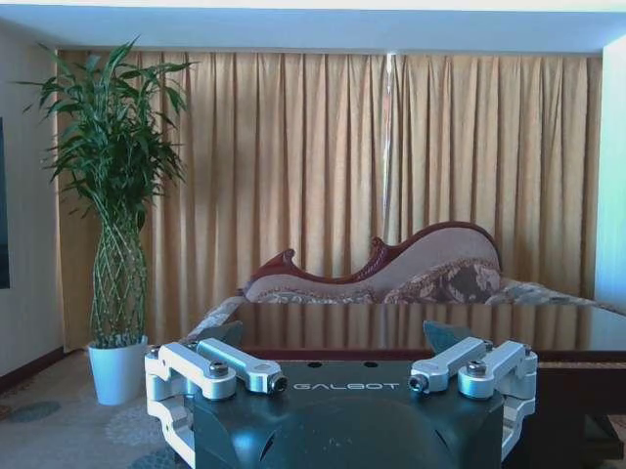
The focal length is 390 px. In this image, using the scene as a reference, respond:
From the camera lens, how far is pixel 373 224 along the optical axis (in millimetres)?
2999

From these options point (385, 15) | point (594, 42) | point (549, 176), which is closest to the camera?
point (385, 15)

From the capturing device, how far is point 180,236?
2.991m

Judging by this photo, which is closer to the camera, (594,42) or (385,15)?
(385,15)

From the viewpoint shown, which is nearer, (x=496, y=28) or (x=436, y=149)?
(x=496, y=28)

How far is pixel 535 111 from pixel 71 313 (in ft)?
12.966

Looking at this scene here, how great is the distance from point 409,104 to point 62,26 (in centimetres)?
240.4

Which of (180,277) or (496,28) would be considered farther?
(180,277)

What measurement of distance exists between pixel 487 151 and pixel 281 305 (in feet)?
8.046

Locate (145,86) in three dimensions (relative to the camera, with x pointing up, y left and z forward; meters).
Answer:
(0.920, 1.014, 2.300)

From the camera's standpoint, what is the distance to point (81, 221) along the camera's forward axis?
2.941 metres

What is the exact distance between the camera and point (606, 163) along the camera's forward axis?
2.543 metres

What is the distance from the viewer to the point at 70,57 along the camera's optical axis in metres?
2.827

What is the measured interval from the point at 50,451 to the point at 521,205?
3.414m

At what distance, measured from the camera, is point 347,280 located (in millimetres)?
2458

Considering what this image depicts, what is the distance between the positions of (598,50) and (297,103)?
2.143m

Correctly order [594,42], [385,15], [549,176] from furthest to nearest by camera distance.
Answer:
[549,176] > [594,42] > [385,15]

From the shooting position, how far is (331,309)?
1219 mm

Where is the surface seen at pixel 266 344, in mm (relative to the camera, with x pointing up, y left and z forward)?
(-244, 111, 893)

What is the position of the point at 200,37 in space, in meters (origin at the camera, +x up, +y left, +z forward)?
(1.333, 0.753, 2.527)

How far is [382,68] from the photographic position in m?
2.944

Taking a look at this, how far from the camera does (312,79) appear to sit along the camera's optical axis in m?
2.953

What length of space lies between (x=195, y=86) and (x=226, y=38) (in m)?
0.541
